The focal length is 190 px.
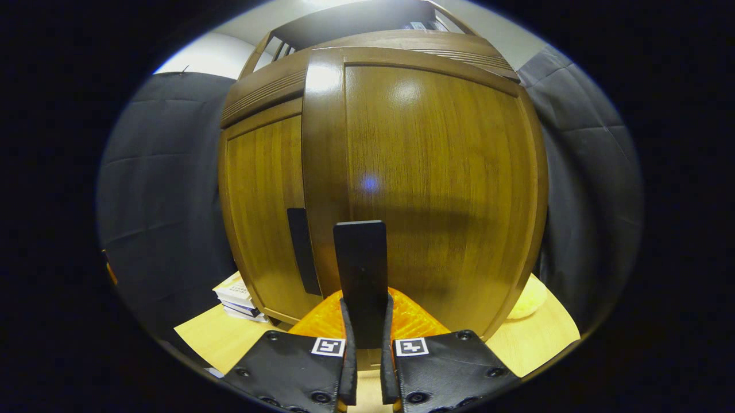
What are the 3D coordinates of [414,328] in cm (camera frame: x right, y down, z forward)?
(2.5, 7.4, 8.0)

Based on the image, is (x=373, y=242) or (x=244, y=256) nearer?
(x=373, y=242)

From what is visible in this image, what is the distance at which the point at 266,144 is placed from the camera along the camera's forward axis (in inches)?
9.68

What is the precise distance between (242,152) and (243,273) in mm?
299

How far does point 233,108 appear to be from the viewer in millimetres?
248

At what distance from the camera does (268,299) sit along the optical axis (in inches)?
13.30

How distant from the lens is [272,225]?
27.2 cm

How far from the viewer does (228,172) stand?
0.280 metres

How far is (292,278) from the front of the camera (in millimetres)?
288

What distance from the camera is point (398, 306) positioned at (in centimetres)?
10.8

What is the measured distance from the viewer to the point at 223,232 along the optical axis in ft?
2.569

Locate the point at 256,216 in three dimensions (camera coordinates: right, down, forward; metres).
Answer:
(-0.196, 0.011, 0.280)

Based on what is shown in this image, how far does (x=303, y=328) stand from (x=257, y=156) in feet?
0.950

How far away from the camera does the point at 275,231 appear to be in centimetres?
27.3

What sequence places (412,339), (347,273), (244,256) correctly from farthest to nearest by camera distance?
(244,256), (347,273), (412,339)

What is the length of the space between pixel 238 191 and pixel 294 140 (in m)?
0.163

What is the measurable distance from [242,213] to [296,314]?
0.868ft

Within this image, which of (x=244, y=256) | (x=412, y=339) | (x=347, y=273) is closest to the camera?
(x=412, y=339)

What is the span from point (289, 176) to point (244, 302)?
45.4 cm

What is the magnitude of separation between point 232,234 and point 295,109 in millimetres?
302

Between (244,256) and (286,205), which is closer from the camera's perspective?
(286,205)

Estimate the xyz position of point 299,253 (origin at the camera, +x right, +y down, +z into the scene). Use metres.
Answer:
(-0.093, 0.066, 0.230)

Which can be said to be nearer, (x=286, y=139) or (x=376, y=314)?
(x=376, y=314)
